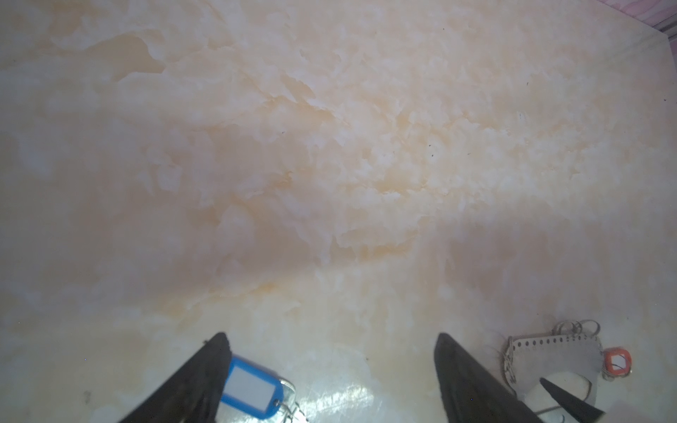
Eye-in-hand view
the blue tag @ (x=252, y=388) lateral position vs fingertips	left: 4.7 centimetres
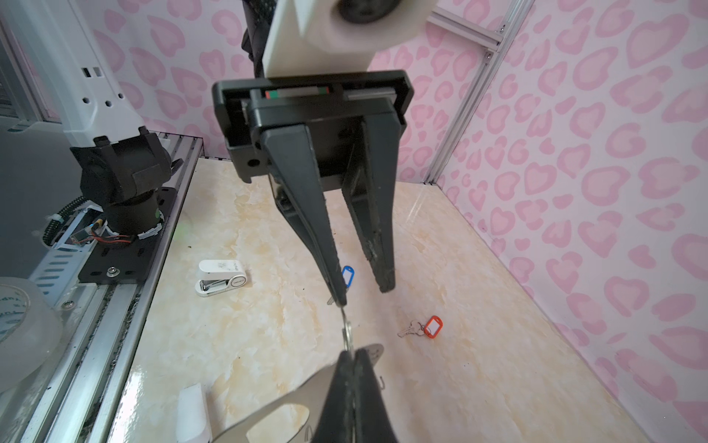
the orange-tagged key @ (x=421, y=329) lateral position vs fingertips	right: 12.0 centimetres
